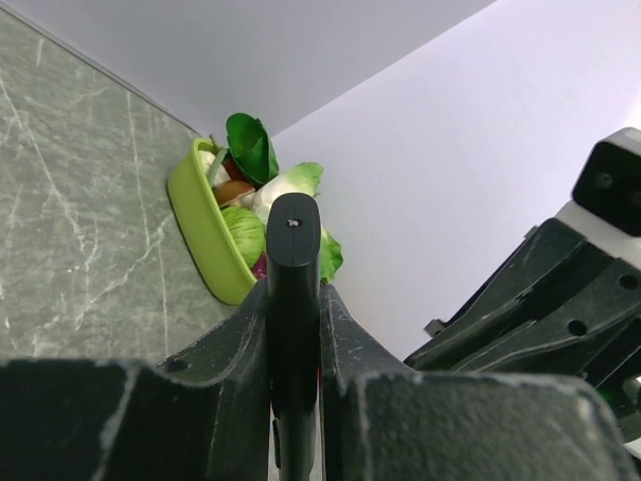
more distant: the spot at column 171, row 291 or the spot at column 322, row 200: the spot at column 322, row 200
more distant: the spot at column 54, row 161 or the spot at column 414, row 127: the spot at column 414, row 127
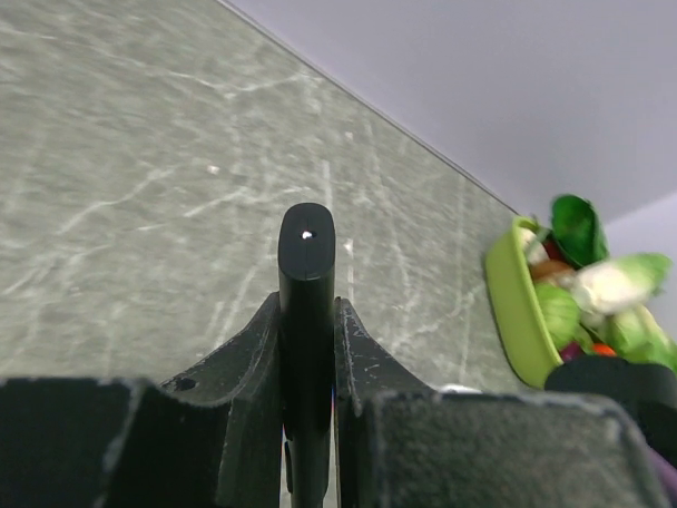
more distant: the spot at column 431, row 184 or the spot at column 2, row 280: the spot at column 431, row 184
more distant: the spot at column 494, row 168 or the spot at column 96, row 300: the spot at column 494, row 168
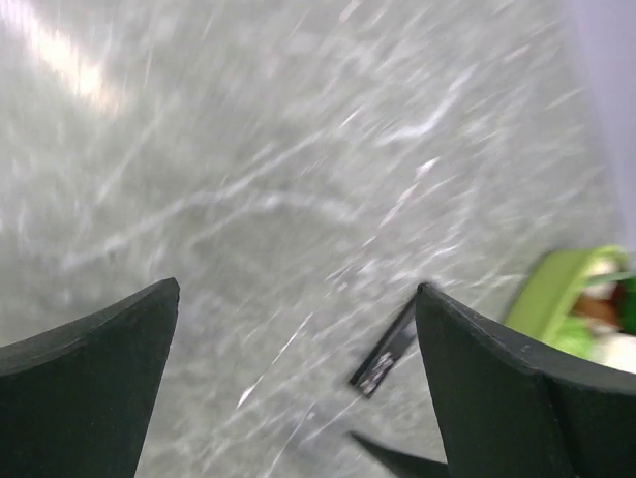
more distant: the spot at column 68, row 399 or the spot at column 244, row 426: the spot at column 244, row 426
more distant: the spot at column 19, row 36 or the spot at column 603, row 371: the spot at column 19, row 36
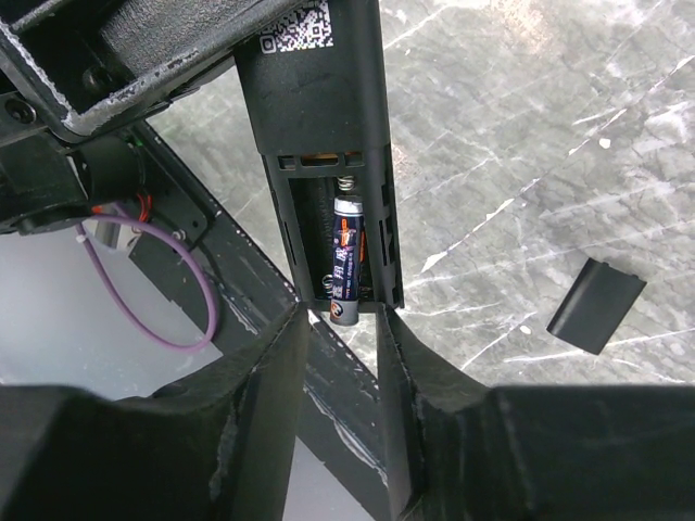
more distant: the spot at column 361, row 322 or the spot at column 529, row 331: the spot at column 361, row 322
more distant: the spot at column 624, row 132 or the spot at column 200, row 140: the spot at column 200, row 140
